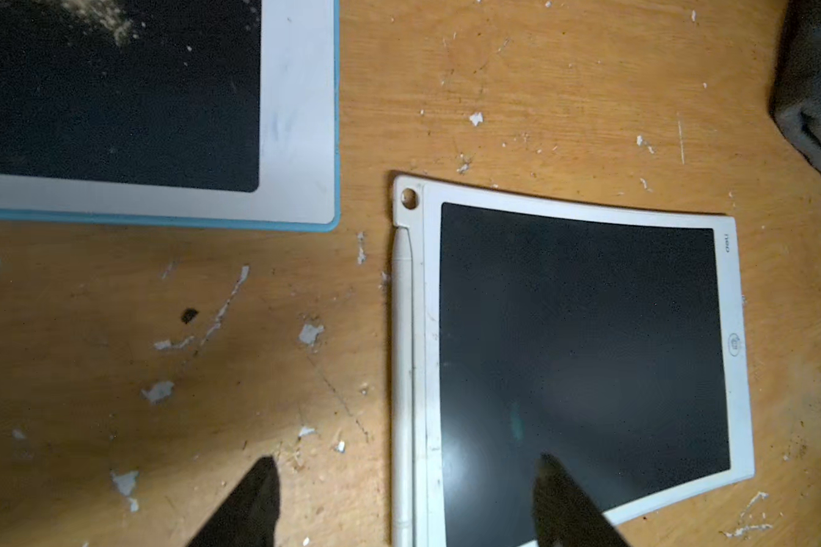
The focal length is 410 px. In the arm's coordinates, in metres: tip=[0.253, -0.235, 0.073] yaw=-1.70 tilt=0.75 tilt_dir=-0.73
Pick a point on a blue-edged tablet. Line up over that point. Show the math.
Blue-edged tablet: at (51, 81)
Spot straight below the gripper: (318, 410)
Error right in the picture ≈ -0.084 m
Error up in the picture ≈ 0.099 m
Picture right, in the arm's axes = (cos(yaw), sin(yaw)) = (cos(-1.70), sin(-1.70)) = (-0.129, -0.992)
Picture up, in the arm's axes = (-sin(yaw), cos(yaw)) = (0.992, -0.129)
Move = error right × picture right + error up × picture up = -0.084 × (-0.129, -0.992) + 0.099 × (0.992, -0.129) = (0.109, 0.071) m
Goal = tip + move = (0.253, -0.235) + (0.109, 0.071) = (0.362, -0.164) m
Distance to move = √(0.109² + 0.071²) = 0.130 m
Lined up before the move (within 0.02 m)? 0.130 ≥ 0.02, so no
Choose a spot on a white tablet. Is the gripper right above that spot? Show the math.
White tablet: at (583, 355)
Spot straight below the gripper: (318, 410)
Error right in the picture ≈ 0.136 m
Error up in the picture ≈ 0.012 m
Picture right, in the arm's axes = (cos(yaw), sin(yaw)) = (cos(-1.70), sin(-1.70)) = (-0.129, -0.992)
Picture up, in the arm's axes = (-sin(yaw), cos(yaw)) = (0.992, -0.129)
Move = error right × picture right + error up × picture up = 0.136 × (-0.129, -0.992) + 0.012 × (0.992, -0.129) = (-0.006, -0.136) m
Goal = tip + move = (0.253, -0.235) + (-0.006, -0.136) = (0.247, -0.371) m
Distance to move = √((-0.006)² + (-0.136)²) = 0.136 m
Lined up (within 0.02 m)? 0.136 ≥ 0.02, so no
